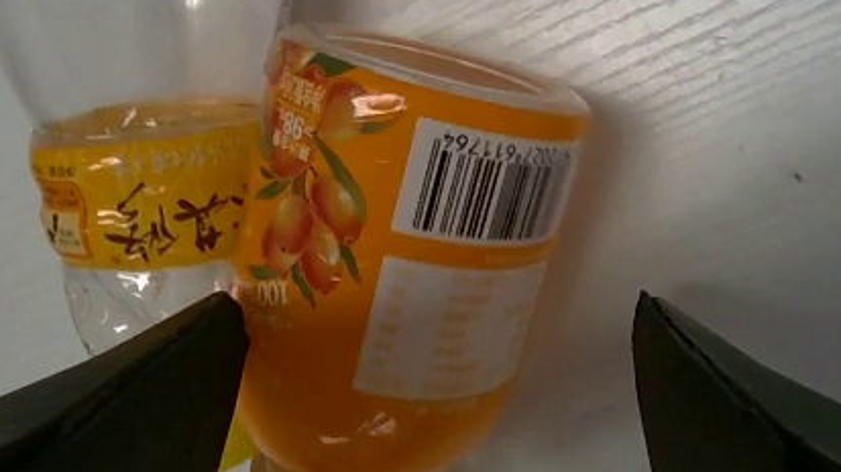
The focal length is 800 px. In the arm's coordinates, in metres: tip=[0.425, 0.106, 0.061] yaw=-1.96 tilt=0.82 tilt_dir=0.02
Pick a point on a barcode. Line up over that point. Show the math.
Barcode: pixel (485, 190)
Where the gripper would land: (439, 316)
Error right in the picture ≈ 0.013 m
Error up in the picture ≈ 0.025 m
Picture right, in the arm's axes = (cos(yaw), sin(yaw)) = (cos(-1.96), sin(-1.96)) = (-0.379, -0.925)
Picture up, in the arm's axes = (-sin(yaw), cos(yaw)) = (0.925, -0.379)
Move = error right × picture right + error up × picture up = 0.013 × (-0.379, -0.925) + 0.025 × (0.925, -0.379) = (0.018, -0.021) m
New position = tip + move = (0.425, 0.106) + (0.018, -0.021) = (0.443, 0.085) m
Distance to move = √(0.018² + (-0.021)²) = 0.028 m
Lined up before the move (within 0.02 m)? 0.028 ≥ 0.02, so no
